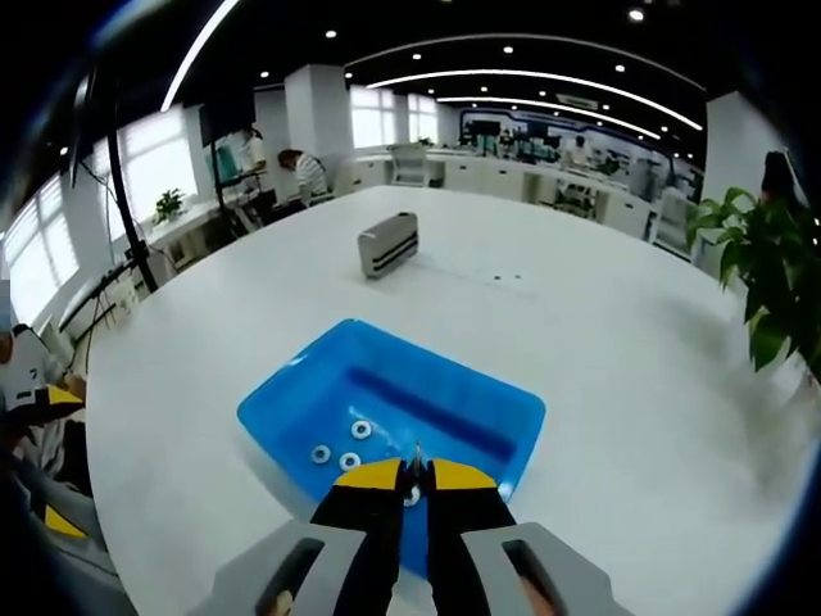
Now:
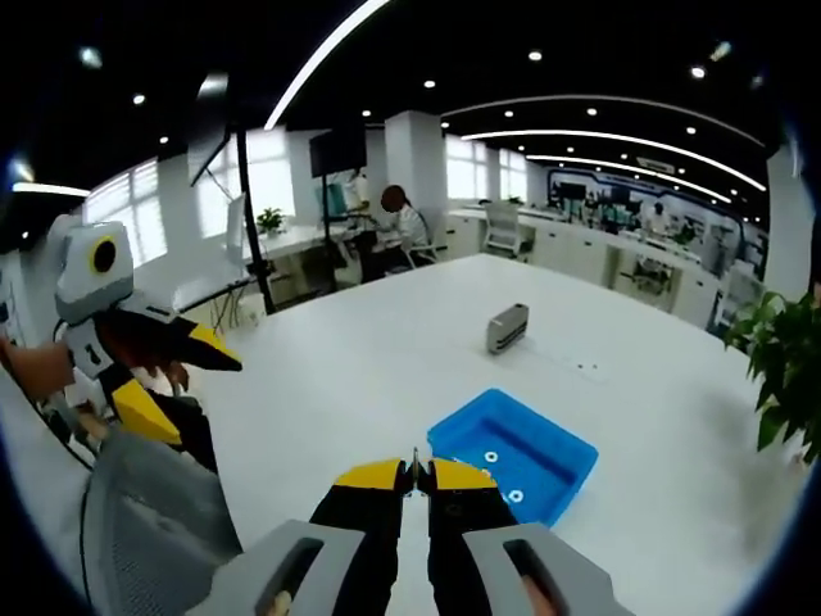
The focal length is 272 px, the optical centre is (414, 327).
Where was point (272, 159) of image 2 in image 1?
[169, 141]
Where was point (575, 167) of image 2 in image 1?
[489, 106]
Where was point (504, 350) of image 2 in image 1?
[388, 272]
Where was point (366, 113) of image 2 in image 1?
[264, 74]
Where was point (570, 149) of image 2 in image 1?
[483, 88]
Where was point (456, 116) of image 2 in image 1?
[360, 64]
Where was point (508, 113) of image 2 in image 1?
[416, 56]
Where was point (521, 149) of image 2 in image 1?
[431, 92]
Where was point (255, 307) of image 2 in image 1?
[125, 293]
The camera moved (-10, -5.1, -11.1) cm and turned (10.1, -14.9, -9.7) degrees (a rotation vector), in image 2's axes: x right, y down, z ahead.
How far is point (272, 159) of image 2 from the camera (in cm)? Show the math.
Match in image 1: (169, 141)
Lens distortion: too large to triangulate
Depth ≈ 313.5 cm
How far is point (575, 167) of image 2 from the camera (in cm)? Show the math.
Match in image 1: (489, 106)
Lens distortion: too large to triangulate
Depth ≈ 454.9 cm
